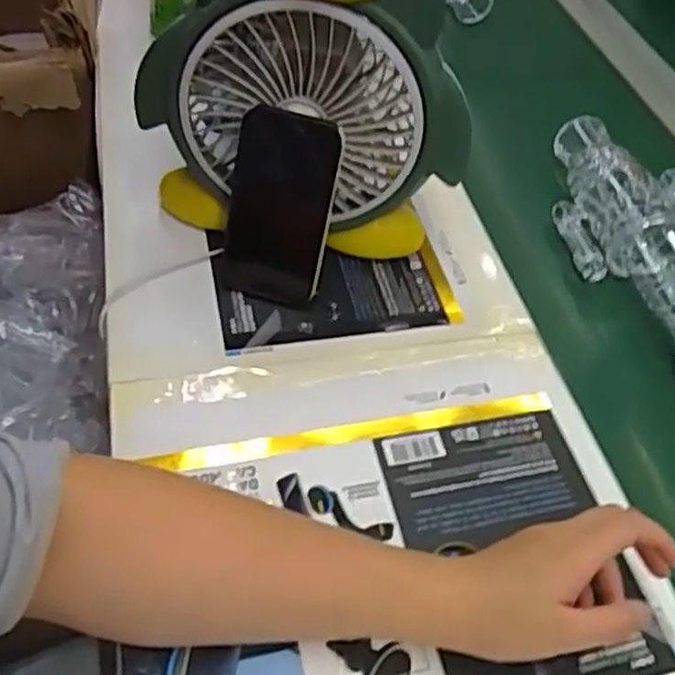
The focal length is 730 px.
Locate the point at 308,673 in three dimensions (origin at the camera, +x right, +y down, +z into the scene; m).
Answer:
(-0.016, 0.184, 0.424)

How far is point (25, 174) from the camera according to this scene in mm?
769

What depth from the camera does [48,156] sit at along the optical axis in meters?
0.77

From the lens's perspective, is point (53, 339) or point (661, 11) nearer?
point (53, 339)

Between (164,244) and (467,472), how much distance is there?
316 mm

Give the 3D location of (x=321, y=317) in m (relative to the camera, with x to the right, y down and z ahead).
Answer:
(-0.013, -0.017, 0.584)

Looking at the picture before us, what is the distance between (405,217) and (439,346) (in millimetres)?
120

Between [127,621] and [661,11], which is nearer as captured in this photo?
[127,621]

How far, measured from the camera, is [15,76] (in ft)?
2.40

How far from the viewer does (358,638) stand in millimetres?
423

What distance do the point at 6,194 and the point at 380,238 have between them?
1.393 feet

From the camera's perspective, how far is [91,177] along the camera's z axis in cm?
78.1

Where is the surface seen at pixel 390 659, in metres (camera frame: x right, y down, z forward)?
(0.031, 0.181, 0.433)

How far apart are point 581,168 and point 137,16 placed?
0.63 m

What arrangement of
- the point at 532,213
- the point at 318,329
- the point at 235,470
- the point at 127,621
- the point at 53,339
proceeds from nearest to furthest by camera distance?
the point at 127,621, the point at 235,470, the point at 318,329, the point at 53,339, the point at 532,213

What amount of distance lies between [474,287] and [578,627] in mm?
305

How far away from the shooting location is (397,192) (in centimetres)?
58.2

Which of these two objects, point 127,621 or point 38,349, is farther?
point 38,349

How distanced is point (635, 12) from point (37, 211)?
101.2 centimetres

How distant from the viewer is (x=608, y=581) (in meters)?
0.43

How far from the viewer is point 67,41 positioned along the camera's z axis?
75.0 centimetres

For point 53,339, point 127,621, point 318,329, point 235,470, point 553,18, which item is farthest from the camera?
point 553,18

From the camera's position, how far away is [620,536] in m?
0.41
